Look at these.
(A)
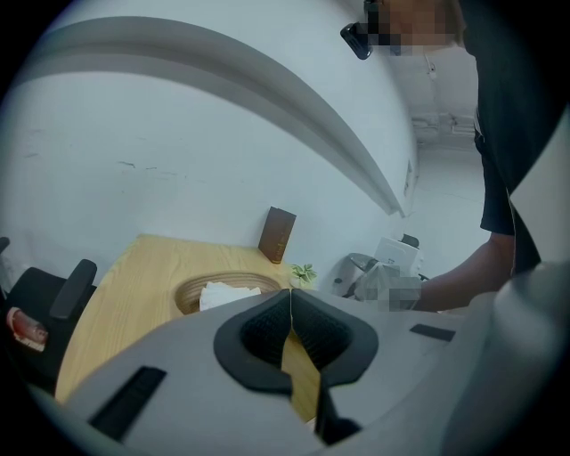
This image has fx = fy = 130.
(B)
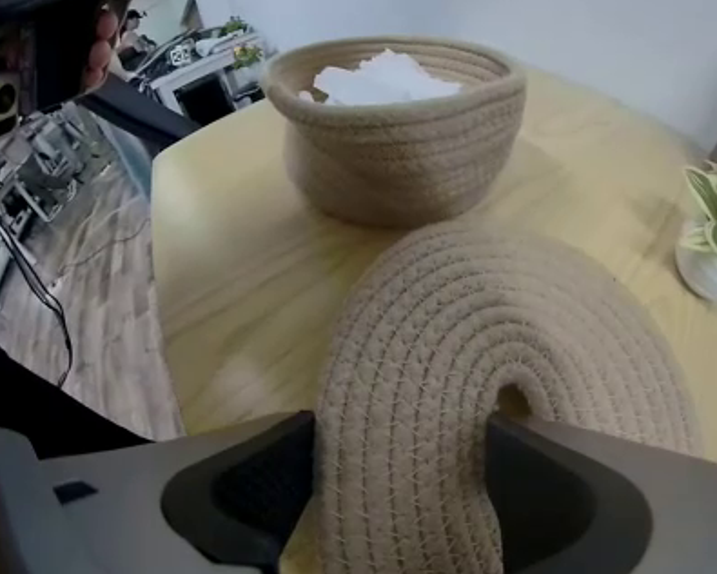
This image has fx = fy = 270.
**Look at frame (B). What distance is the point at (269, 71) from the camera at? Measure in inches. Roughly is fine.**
The camera's distance to the point at (269, 71) comes out to 7 inches.

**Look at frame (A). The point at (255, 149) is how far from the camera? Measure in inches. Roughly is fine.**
The camera is separated from the point at (255, 149) by 21 inches.

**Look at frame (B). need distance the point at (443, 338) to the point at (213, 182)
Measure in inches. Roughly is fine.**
The distance from the point at (443, 338) to the point at (213, 182) is 11 inches.

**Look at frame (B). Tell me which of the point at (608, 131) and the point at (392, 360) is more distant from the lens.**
Between the point at (608, 131) and the point at (392, 360), the one lying at greater depth is the point at (608, 131).

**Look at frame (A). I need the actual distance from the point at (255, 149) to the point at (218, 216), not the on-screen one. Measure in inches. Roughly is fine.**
distance from the point at (255, 149) to the point at (218, 216) is roughly 13 inches

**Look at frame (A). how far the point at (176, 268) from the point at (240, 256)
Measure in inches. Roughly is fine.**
The distance of the point at (176, 268) from the point at (240, 256) is about 10 inches.

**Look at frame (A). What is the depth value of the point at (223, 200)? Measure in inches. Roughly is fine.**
The image puts the point at (223, 200) at a depth of 20 inches.

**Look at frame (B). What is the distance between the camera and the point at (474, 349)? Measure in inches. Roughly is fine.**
The camera is separated from the point at (474, 349) by 4 inches.

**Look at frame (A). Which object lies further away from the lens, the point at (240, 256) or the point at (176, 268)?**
Of the point at (240, 256) and the point at (176, 268), the one with the larger depth is the point at (240, 256).

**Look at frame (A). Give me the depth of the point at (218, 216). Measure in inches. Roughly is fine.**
The z-distance from the camera to the point at (218, 216) is 21 inches.

